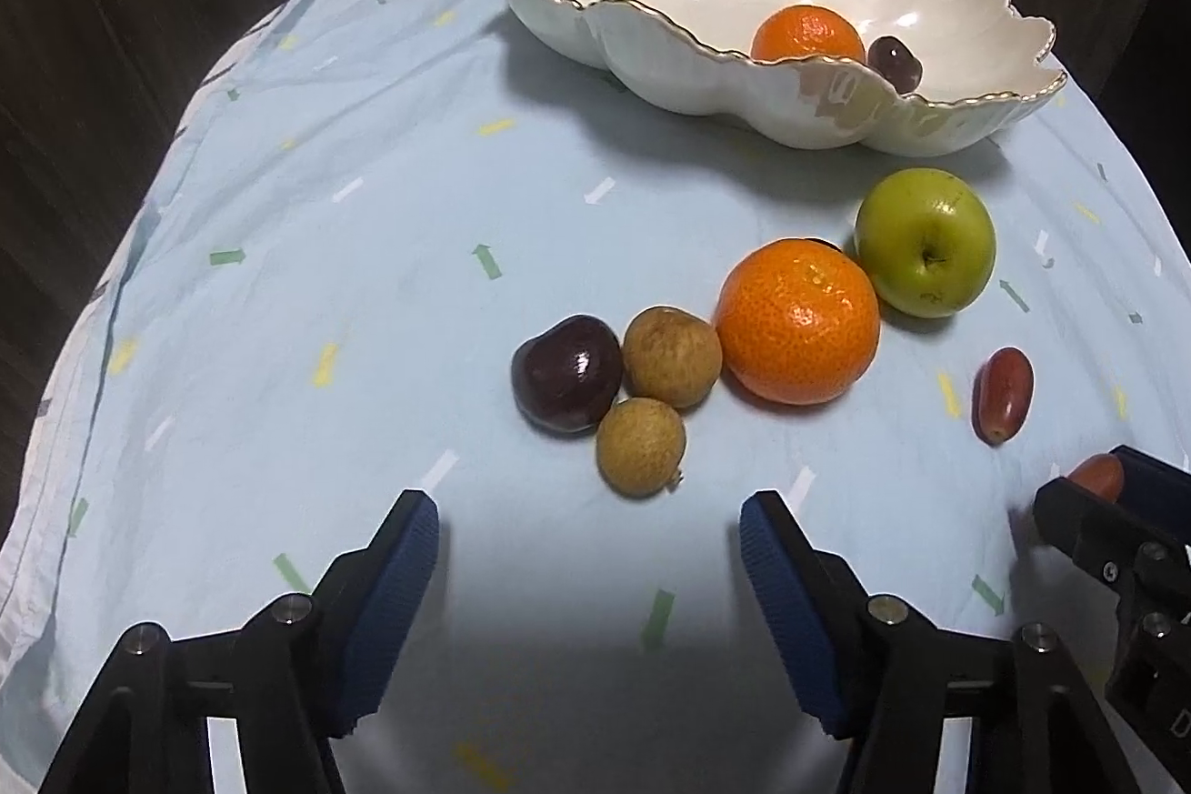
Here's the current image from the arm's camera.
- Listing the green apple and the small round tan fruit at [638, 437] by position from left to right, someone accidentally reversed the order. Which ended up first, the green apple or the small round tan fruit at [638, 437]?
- The green apple
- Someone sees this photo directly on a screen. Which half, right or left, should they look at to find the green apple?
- Right
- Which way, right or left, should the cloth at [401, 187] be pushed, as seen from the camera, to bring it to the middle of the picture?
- Right
